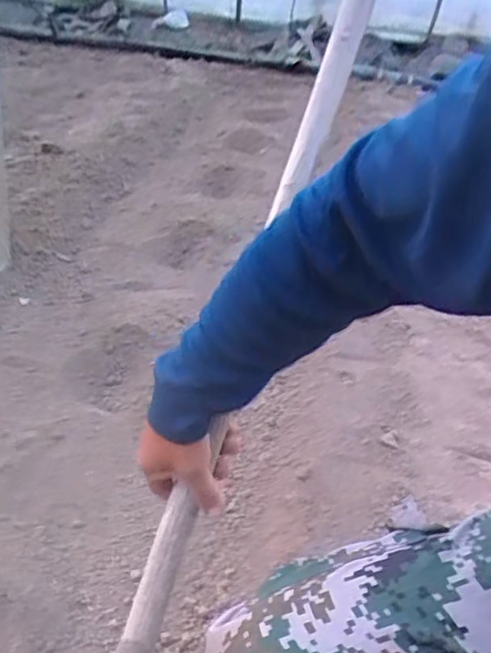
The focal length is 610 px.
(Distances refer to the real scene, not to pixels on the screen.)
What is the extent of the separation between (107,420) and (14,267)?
66.8cm

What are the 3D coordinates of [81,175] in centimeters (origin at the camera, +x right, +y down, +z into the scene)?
(-58.0, -50.5, 223.5)

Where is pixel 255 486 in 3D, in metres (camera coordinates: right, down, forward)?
(0.015, 0.269, 0.985)

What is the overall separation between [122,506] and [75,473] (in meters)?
0.114

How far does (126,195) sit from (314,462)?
1507 mm

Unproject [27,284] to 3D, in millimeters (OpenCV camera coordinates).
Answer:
(-565, -100, 1589)

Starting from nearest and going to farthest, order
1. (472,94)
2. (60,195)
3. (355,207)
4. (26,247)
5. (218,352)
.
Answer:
(472,94)
(355,207)
(218,352)
(26,247)
(60,195)

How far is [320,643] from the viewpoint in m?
0.369

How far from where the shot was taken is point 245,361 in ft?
1.691

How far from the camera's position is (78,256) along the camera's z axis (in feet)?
5.744

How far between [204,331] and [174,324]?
932mm

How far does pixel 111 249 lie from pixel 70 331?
0.499m

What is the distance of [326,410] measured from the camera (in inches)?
44.49

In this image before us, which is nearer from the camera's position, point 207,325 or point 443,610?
point 443,610

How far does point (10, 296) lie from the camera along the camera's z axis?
1497 mm

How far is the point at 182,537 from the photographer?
565mm

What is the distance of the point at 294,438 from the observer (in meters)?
1.069

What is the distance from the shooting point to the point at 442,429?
45.25 inches

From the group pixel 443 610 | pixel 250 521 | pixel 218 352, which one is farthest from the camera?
pixel 250 521

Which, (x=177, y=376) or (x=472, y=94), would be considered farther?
(x=177, y=376)

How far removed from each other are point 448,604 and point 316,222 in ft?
0.928

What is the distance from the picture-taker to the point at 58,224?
1.852 m

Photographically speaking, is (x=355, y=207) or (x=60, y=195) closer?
(x=355, y=207)
